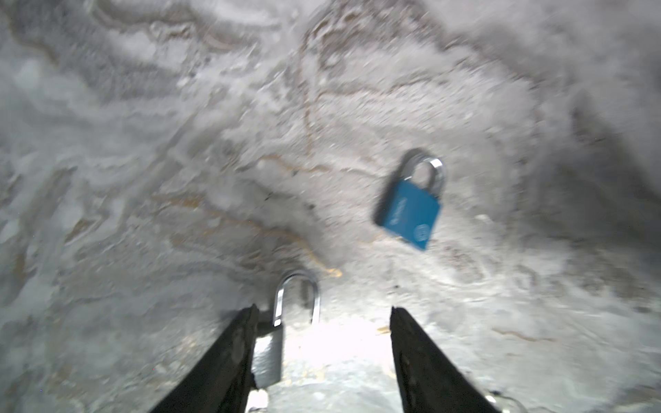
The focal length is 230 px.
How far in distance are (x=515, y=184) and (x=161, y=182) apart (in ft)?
0.853

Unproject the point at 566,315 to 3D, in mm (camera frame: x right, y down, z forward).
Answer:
(204, 97, 195)

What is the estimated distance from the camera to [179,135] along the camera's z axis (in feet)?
0.442

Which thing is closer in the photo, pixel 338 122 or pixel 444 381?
pixel 444 381

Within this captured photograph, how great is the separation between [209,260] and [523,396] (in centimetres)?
25.1

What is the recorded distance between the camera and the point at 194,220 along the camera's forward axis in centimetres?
13.3

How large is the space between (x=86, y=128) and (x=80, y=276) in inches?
2.86

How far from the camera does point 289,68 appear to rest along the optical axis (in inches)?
6.04

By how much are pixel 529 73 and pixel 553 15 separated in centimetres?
6.9

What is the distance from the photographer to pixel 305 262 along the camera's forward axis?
146 mm

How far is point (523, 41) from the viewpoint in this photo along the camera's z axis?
0.684ft

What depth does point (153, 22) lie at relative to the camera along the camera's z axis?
0.445ft

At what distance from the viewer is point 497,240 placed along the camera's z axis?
184 millimetres

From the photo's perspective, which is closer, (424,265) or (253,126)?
(253,126)

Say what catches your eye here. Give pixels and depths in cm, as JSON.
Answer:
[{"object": "silver lock", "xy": [265, 351], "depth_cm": 12.8}, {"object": "worktop", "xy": [143, 143], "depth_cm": 13.0}]

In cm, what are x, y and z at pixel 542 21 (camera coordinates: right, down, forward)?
(20.5, -15.1, 21.7)

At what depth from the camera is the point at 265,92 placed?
14.9cm

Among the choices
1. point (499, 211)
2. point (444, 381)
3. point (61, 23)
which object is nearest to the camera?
point (444, 381)
